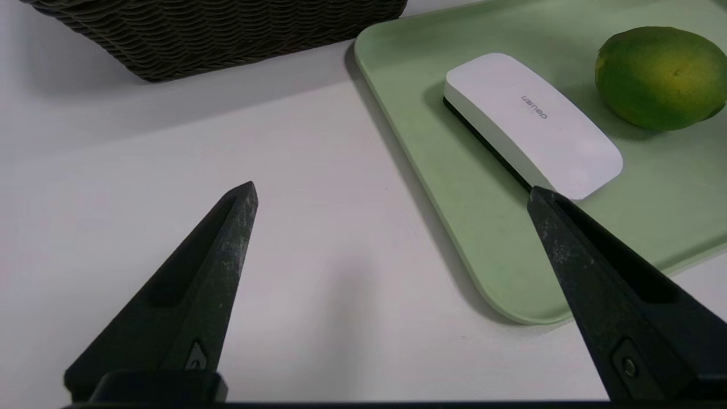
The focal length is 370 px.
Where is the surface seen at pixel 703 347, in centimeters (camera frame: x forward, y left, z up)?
(6.3, -5.9, -2.4)

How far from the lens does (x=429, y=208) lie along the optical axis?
24.6cm

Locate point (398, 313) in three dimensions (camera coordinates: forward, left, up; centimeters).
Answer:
(21.2, -2.1, -6.2)

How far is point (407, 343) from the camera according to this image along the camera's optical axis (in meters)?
0.204

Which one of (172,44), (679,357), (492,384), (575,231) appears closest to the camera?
(679,357)

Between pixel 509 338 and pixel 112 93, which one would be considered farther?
pixel 112 93

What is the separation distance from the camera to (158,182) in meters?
0.249

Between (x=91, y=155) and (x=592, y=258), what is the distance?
306mm

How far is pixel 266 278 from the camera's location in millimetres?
219

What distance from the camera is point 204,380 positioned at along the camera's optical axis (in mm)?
58

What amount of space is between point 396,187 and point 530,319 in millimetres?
115

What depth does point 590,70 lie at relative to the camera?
312mm

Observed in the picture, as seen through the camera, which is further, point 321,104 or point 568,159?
point 321,104

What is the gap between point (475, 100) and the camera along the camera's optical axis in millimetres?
251

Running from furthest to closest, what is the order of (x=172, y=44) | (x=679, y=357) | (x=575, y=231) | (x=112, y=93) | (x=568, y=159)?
1. (x=112, y=93)
2. (x=172, y=44)
3. (x=568, y=159)
4. (x=575, y=231)
5. (x=679, y=357)

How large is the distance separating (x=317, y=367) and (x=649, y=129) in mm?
284

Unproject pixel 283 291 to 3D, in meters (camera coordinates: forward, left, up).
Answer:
(0.216, 0.047, -0.050)

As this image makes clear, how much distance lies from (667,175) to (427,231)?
184mm

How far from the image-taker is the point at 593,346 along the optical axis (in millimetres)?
88

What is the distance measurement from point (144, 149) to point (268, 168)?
93 millimetres

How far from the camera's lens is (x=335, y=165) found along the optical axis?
0.855 ft

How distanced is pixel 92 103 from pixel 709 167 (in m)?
0.468

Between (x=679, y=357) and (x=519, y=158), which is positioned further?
(x=519, y=158)
